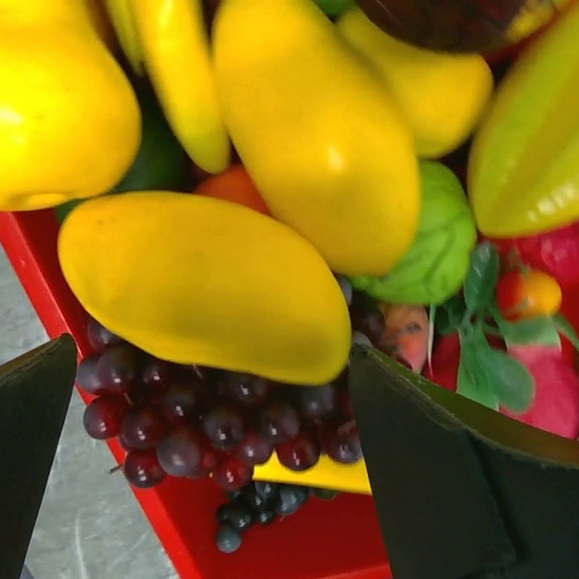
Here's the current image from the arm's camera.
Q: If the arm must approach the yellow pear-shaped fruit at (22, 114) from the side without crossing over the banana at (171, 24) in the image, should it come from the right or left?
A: Left.
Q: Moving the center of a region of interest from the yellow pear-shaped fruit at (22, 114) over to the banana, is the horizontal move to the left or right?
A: Right.
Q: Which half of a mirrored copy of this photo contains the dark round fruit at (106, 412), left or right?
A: Right.
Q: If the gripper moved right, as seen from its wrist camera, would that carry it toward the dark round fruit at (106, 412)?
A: No.
